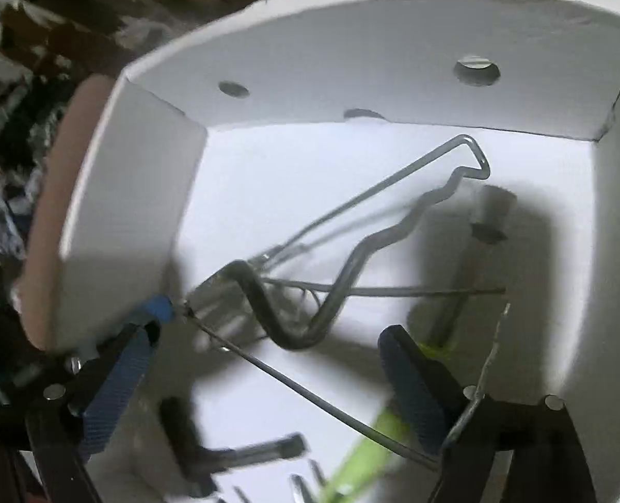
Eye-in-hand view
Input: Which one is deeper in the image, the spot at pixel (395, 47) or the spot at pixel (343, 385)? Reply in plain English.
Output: My answer is the spot at pixel (343, 385).
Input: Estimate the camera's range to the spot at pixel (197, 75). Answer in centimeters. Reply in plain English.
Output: Estimated at 16.7 centimetres.
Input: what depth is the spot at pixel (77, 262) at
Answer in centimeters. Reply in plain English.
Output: I'd estimate 20.4 centimetres.
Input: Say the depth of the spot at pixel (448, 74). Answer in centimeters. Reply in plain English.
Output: That's 11.2 centimetres.
